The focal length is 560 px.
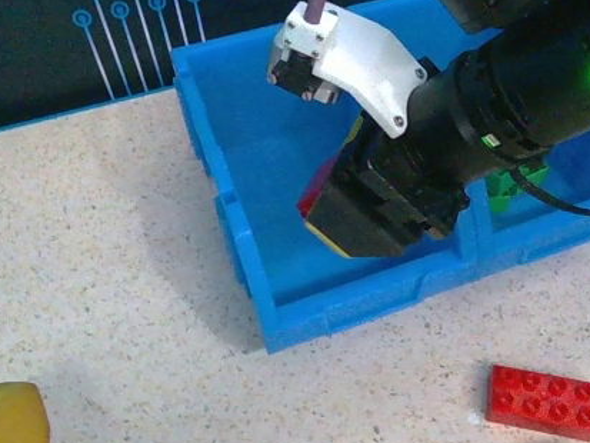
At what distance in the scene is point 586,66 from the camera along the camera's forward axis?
203 millimetres

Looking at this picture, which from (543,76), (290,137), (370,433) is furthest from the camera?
(290,137)

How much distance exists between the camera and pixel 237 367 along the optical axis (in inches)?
15.46

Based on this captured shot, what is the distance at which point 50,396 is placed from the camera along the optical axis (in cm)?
38.9

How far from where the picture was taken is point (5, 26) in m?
0.53

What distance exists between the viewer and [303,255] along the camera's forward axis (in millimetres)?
446

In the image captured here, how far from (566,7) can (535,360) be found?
0.844 ft

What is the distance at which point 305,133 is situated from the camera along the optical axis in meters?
0.53

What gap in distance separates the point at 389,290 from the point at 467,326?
0.253ft

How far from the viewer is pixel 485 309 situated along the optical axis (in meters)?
0.41

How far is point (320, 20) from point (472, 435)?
26.8 centimetres

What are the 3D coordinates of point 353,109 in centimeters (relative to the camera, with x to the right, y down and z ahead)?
(5.4, -10.3, 50.8)

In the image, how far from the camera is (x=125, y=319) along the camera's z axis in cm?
42.3

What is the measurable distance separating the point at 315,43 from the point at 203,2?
0.36 metres

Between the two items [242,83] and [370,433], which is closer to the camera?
[370,433]

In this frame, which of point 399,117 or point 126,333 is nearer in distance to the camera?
point 399,117

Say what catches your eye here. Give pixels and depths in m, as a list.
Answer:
- red brick (543, 400): 0.344 m

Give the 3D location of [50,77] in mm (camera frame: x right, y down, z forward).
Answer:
(-252, -149, 576)
